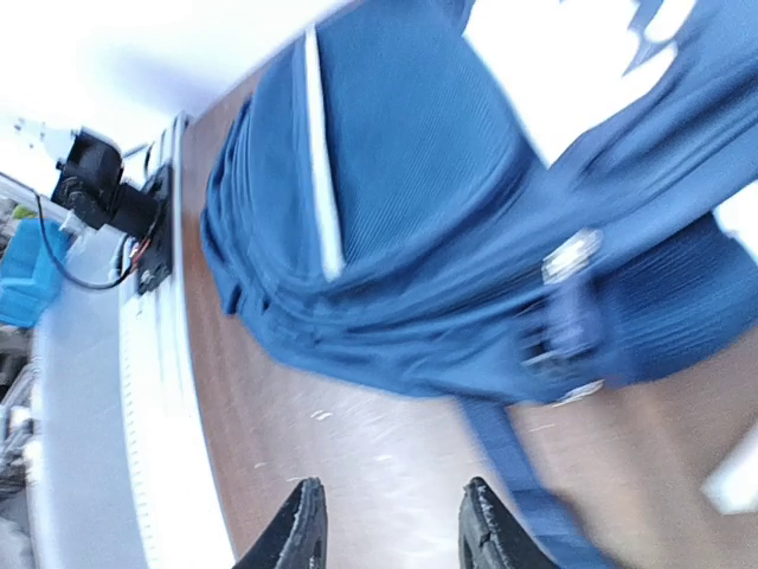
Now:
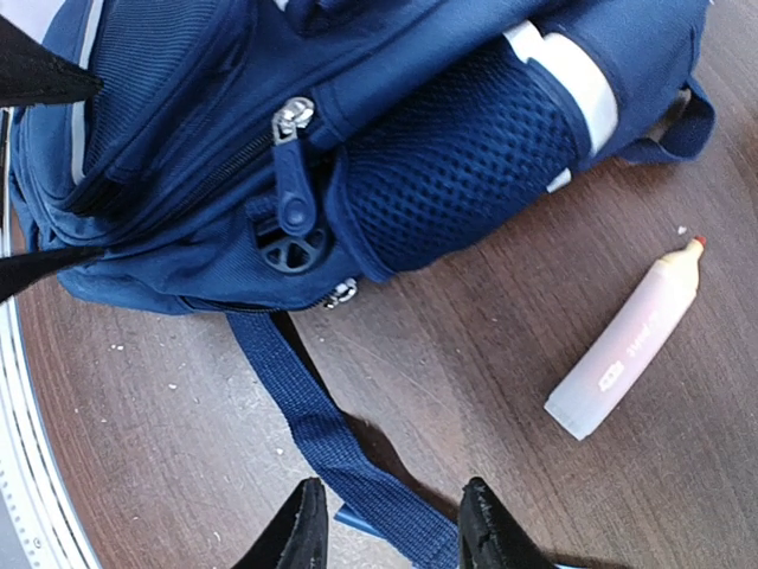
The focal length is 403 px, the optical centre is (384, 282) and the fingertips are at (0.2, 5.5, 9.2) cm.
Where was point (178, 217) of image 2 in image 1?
[433, 316]
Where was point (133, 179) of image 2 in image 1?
[390, 280]
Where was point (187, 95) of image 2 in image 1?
[460, 223]
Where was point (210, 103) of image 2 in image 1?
[480, 229]
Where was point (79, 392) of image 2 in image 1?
[265, 449]
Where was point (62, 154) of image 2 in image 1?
[302, 239]
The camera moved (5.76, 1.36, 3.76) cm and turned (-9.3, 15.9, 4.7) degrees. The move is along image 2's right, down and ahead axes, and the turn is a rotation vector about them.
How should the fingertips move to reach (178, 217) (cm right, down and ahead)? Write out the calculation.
Same point in image 1: (433, 316)
Lens distortion: too large to triangulate
Estimated depth ≈ 14.5 cm
Right of the camera ≈ -8.3 cm
Down from the camera ≈ -2.6 cm
Offset = (right, down, depth) - fingertips = (-8.3, -2.6, 14.5) - (0.2, 5.5, 9.2) = (-8.5, -8.1, 5.3) cm
If I closed now, would that point be between the fingertips? no
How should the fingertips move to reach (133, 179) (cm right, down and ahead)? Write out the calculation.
Same point in image 1: (390, 280)
Lens distortion: too large to triangulate
Estimated depth ≈ 13.4 cm
Right of the camera ≈ -10.0 cm
Down from the camera ≈ -4.1 cm
Offset = (right, down, depth) - fingertips = (-10.0, -4.1, 13.4) - (0.2, 5.5, 9.2) = (-10.2, -9.6, 4.2) cm
If I closed now, would that point be between the fingertips? no
